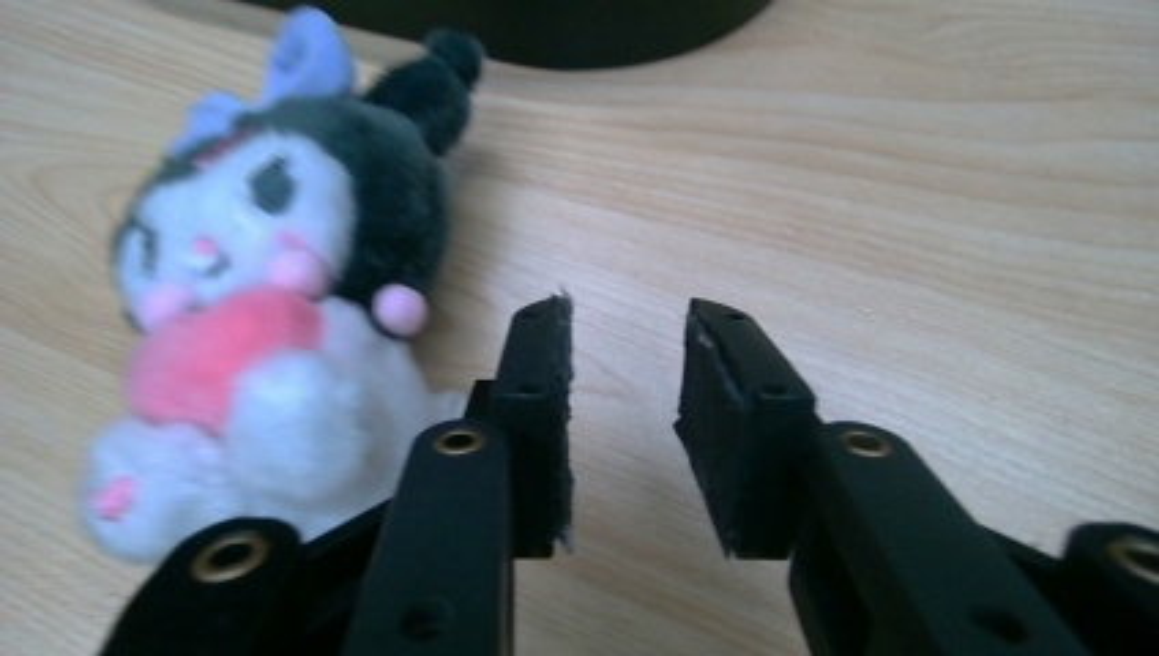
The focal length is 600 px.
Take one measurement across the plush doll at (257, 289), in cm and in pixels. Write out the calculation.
True size ≈ 6.1 cm
Opposite edges: (119, 271), (426, 313)
Size in pixels = sqrt((426 - 119)^2 + (313 - 271)^2) = 310 px
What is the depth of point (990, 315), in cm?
14.2
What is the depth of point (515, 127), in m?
0.183
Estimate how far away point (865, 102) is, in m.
0.177
